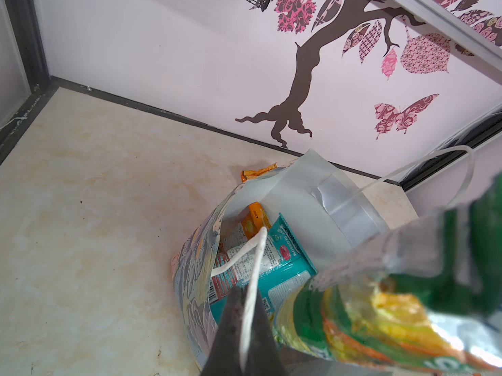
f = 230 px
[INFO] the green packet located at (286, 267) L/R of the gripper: Right.
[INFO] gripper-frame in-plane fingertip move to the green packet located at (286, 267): Right 58 mm, down 140 mm.
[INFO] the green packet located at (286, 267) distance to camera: 283 mm.
